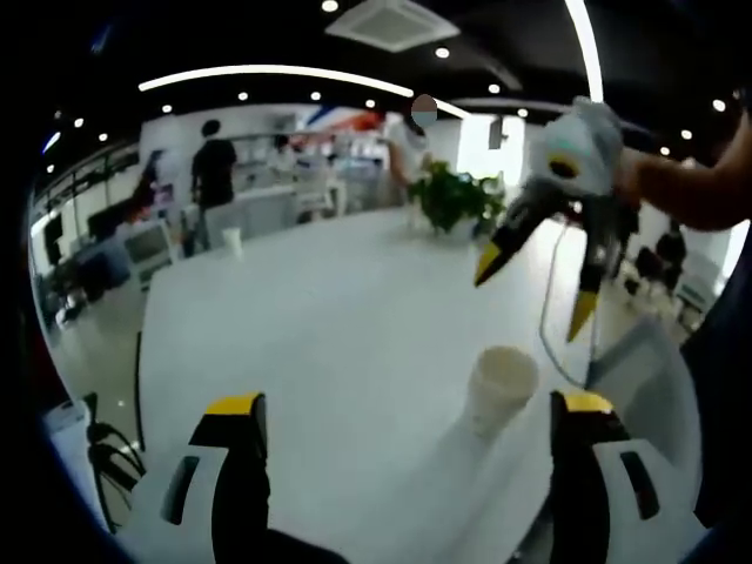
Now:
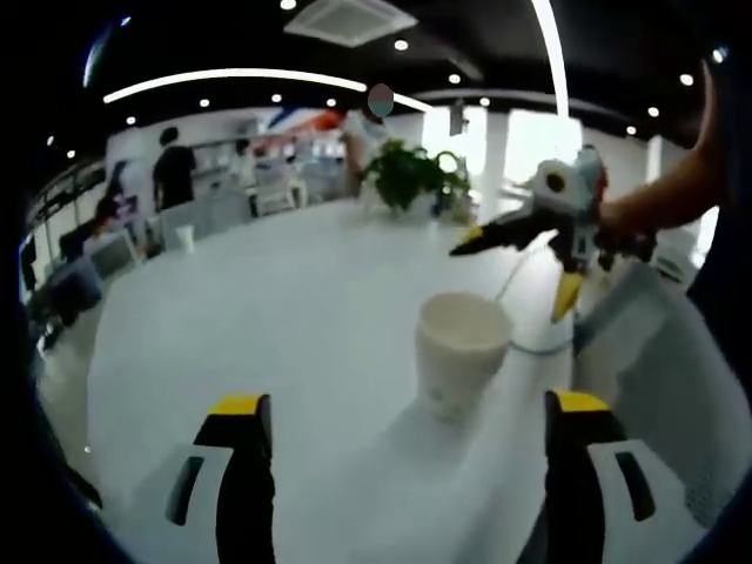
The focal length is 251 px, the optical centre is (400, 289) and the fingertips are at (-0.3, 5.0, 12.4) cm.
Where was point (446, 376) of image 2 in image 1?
[484, 404]
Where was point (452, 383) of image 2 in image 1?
[489, 410]
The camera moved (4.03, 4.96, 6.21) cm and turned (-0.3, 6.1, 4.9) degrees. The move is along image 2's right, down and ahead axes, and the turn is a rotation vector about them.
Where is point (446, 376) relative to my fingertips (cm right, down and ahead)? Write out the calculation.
Match in image 1: (484, 404)
Lens distortion: too large to triangulate
Depth ≈ 16.6 cm
Right of the camera ≈ 3.1 cm
Down from the camera ≈ 6.0 cm
Offset = (right, down, depth) - fingertips = (3.1, 6.0, 16.6) - (-0.3, 5.0, 12.4) = (3.4, 1.0, 4.2) cm
Would closing now pinch that exact spot? no
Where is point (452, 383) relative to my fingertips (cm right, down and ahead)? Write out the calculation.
Match in image 1: (489, 410)
Lens distortion: too large to triangulate
Depth ≈ 16.9 cm
Right of the camera ≈ 3.7 cm
Down from the camera ≈ 6.8 cm
Offset = (right, down, depth) - fingertips = (3.7, 6.8, 16.9) - (-0.3, 5.0, 12.4) = (4.0, 1.8, 4.5) cm
Would closing now pinch that exact spot? no
